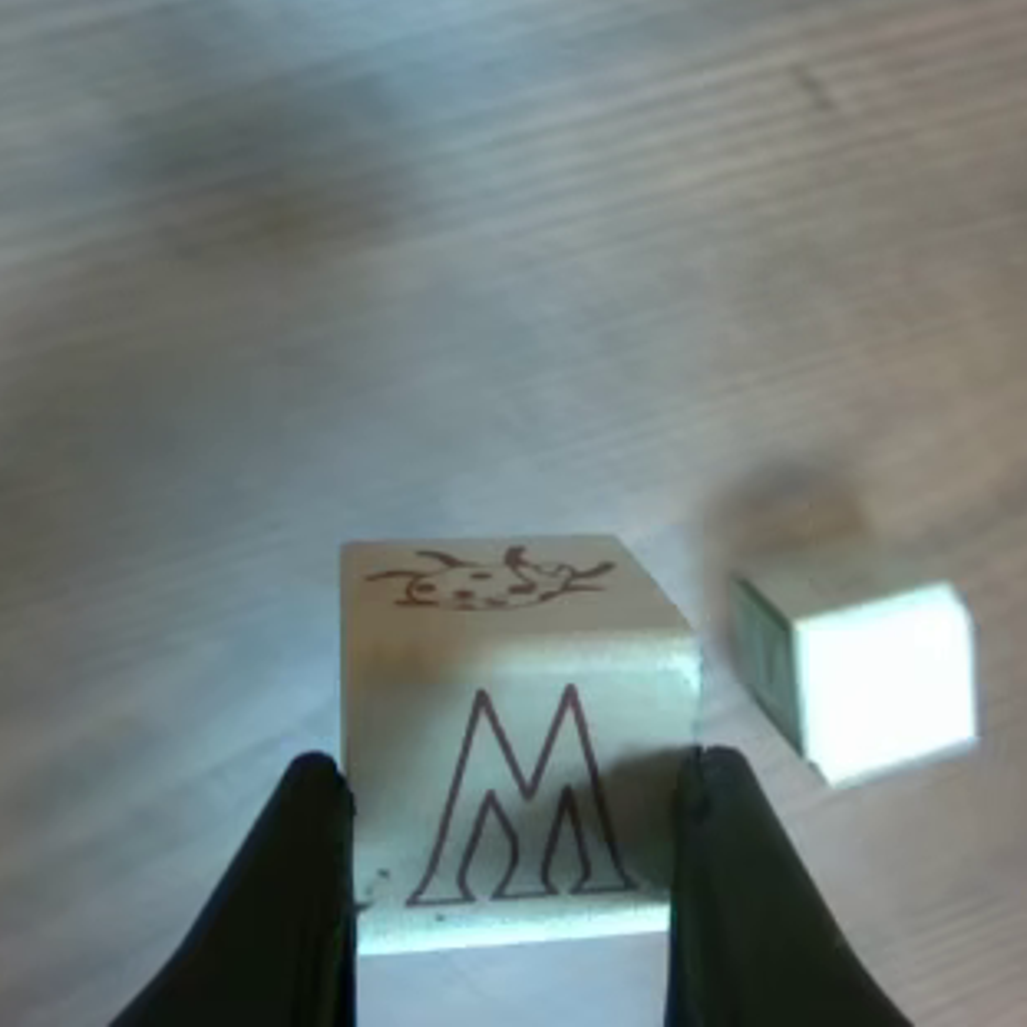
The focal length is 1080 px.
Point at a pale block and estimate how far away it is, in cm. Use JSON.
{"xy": [516, 635], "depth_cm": 9.2}
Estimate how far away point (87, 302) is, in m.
0.174
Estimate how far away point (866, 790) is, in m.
0.233
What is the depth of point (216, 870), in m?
0.208
